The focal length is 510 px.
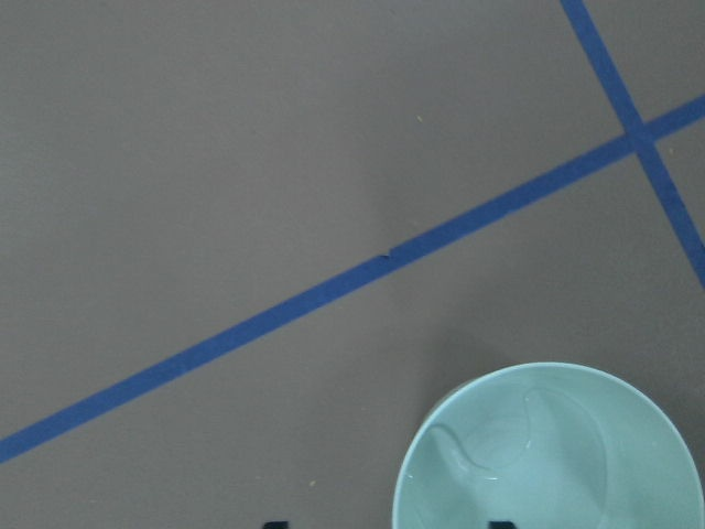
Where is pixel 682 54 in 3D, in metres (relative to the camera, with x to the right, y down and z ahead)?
(0.175, -0.113, 0.270)

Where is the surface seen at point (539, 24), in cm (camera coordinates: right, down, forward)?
(9.8, -12.7, 26.8)

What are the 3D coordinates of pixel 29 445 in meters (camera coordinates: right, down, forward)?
(-0.161, 0.089, 0.254)

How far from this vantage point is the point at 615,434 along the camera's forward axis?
24.3 cm

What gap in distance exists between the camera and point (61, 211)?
0.260 meters

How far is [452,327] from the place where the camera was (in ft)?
0.854

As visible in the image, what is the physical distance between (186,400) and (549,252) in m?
0.199

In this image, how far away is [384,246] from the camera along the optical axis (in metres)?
0.261

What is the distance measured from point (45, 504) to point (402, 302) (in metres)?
0.205

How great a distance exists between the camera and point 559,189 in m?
0.264

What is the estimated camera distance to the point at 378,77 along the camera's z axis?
265mm

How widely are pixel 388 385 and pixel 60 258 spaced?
0.178m

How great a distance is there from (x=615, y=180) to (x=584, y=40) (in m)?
0.076

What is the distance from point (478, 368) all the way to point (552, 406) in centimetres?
3.9

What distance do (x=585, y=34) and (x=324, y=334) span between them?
0.208 metres

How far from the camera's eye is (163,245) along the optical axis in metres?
0.260

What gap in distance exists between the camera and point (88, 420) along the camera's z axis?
25.5 cm

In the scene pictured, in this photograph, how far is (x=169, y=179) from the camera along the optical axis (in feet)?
0.857
